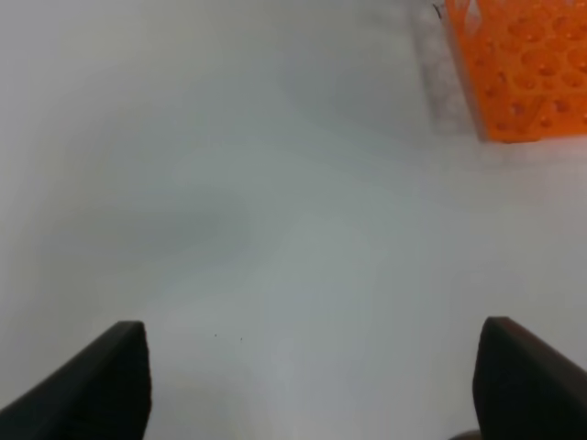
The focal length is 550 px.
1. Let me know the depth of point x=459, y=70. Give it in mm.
Roughly 485 millimeters from the viewpoint.
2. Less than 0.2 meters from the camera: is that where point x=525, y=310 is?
no
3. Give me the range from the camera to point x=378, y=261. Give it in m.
I'd estimate 0.387 meters.
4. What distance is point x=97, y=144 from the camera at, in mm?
It's about 431 millimeters away.
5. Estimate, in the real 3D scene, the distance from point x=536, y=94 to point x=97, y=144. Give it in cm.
The distance is about 32.7 centimeters.
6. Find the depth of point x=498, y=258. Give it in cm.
It's about 39.2 centimeters away.
